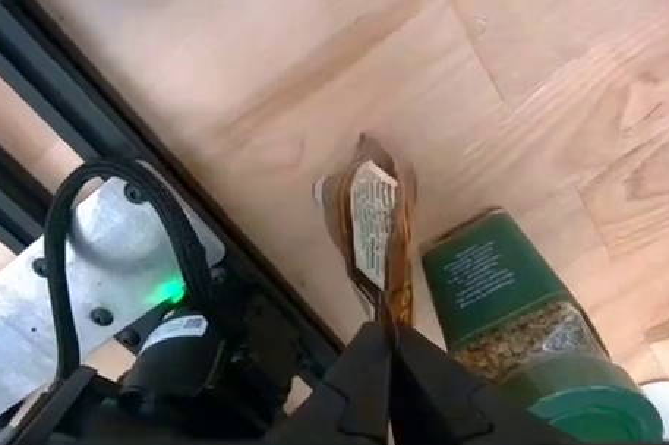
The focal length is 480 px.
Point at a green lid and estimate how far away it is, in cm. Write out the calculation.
Location: (573, 387)
Edge pixels: (525, 366), (660, 433)
Size in pixels = √((660 − 525)² + (433 − 366)²) = 151 px
True size ≈ 3.6 cm
Distance = focal length × true size / size in pixels = 480 × 3.6 / 151 = 11.4 cm
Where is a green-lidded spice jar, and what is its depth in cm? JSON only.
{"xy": [517, 328], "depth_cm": 13.7}
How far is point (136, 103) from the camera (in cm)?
18.2
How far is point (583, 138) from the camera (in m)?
0.188
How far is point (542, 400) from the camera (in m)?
0.113
